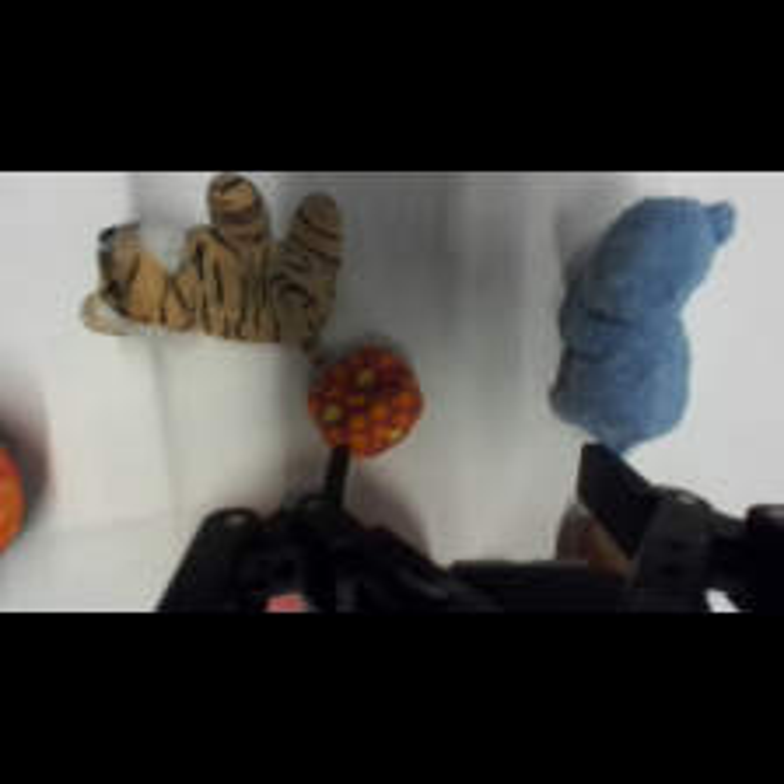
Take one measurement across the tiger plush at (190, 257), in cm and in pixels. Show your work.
Real span ~ 12.7 cm
Edges: (98, 245), (333, 277)
Apparent span = sqrt((333 - 98)**2 + (277 - 245)**2) = 237 px
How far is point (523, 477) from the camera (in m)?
0.32
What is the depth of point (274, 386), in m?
0.29
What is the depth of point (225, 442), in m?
0.29
